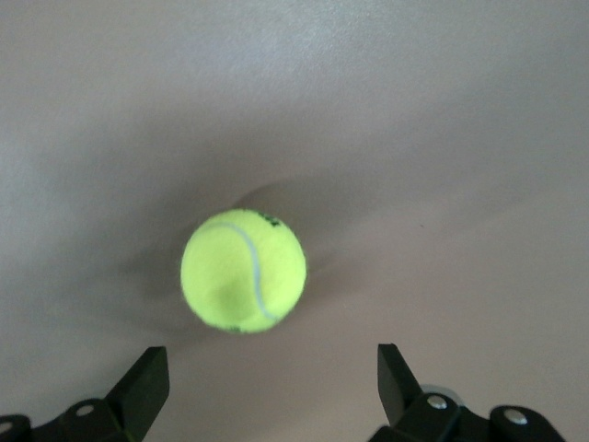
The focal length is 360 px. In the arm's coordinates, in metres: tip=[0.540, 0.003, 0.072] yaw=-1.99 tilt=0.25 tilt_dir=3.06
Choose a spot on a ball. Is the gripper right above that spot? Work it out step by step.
Ball: at (243, 269)
Going straight down, the gripper lands at: (271, 315)
Offset right in the picture ≈ -0.013 m
Offset up in the picture ≈ 0.028 m
Picture right, in the arm's axes = (cos(yaw), sin(yaw)) = (cos(-1.99), sin(-1.99)) = (-0.407, -0.913)
Picture up, in the arm's axes = (-sin(yaw), cos(yaw)) = (0.913, -0.407)
Move = offset right · picture right + offset up · picture up = -0.013 · (-0.407, -0.913) + 0.028 · (0.913, -0.407) = (0.031, 0.000) m
Target = tip + move = (0.540, 0.003) + (0.031, 0.000) = (0.571, 0.003) m
Length of the move = √(0.031² + 0.000²) = 0.031 m
Lined up (within 0.02 m)? 0.031 ≥ 0.02, so no
